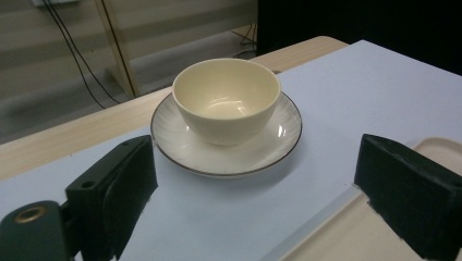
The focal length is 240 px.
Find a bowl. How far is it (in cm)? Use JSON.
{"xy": [226, 100], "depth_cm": 33.9}
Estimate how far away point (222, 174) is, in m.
0.228
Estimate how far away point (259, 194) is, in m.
0.248
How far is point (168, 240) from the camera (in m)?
0.214
